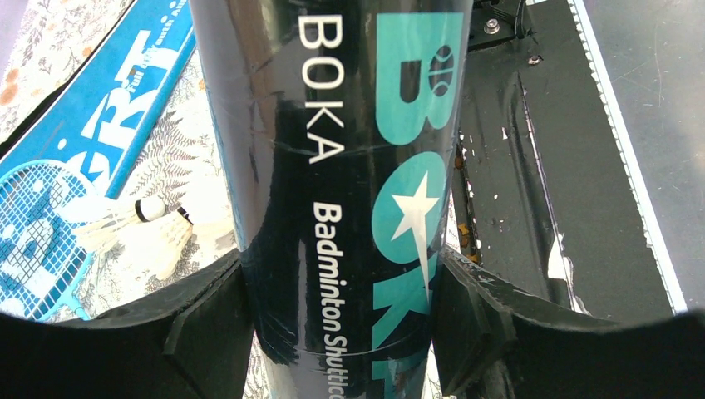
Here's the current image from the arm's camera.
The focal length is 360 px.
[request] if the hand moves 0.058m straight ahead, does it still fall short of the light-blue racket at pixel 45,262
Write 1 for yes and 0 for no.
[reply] 1
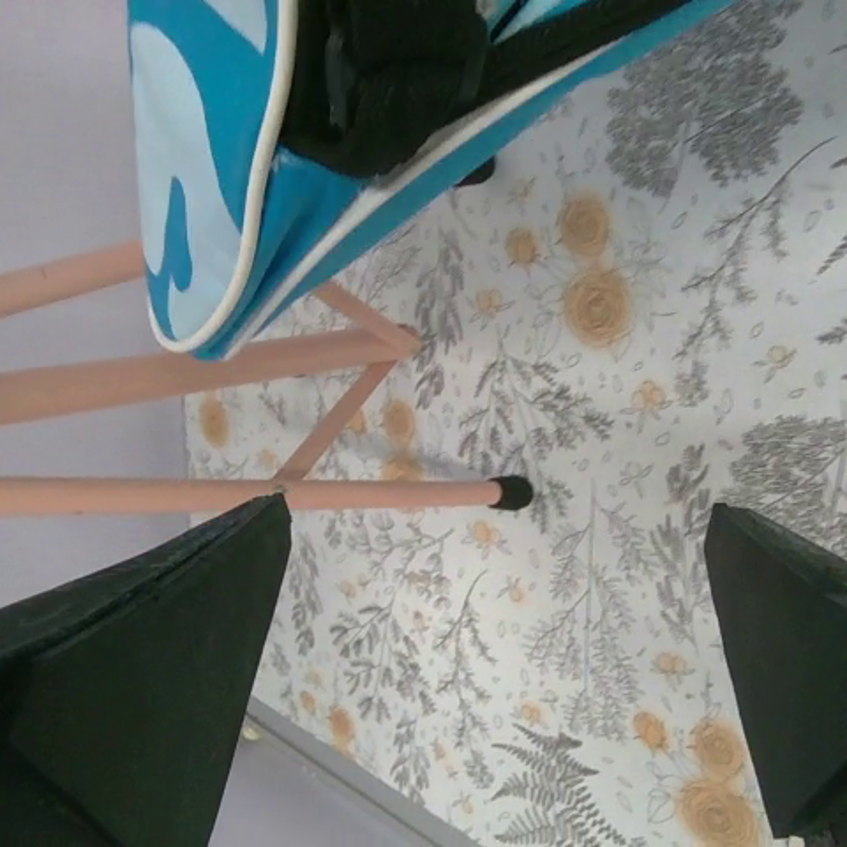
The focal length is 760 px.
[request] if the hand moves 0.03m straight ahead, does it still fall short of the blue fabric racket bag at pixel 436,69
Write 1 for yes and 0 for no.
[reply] 1
